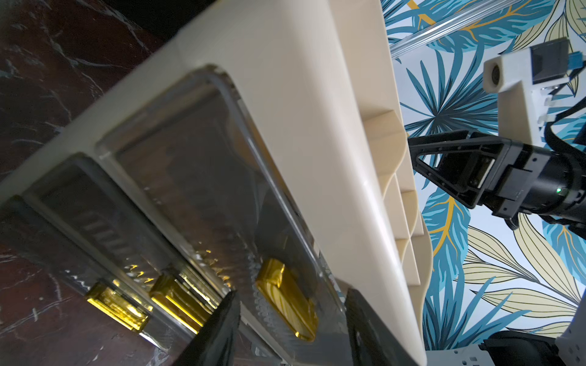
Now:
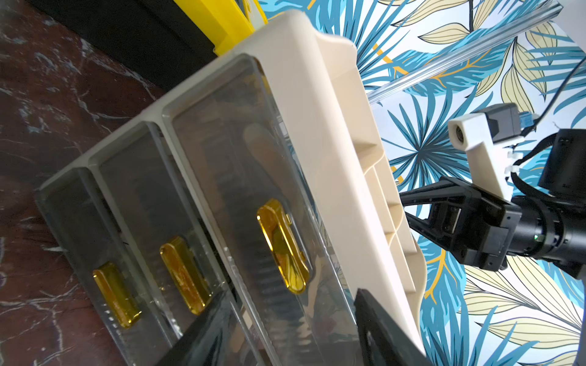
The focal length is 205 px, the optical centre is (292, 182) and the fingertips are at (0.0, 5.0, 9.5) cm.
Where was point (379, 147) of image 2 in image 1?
[396, 112]
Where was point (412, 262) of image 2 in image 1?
[418, 247]
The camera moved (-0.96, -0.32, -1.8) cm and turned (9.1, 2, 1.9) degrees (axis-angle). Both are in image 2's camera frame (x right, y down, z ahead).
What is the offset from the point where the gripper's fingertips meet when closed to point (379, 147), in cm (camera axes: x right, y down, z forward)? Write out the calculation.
Same point in image 1: (396, 112)
Lens distortion: small
Corrected for the turn = (396, 112) rotated by (-9.1, -2, -1.9) degrees = (381, 145)
Parallax in x = 381 - 379 = 2 px, too small to triangulate
Depth by eye ≈ 23.0 cm
Right of the camera ≈ 9.8 cm
Down from the camera ≈ -3.7 cm
From the fingertips = (right, down, depth) - fingertips = (9.8, -3.7, 23.0) - (0.0, 5.0, 9.5) = (9.8, -8.7, 13.5) cm
Is that point where the fingertips would close? no
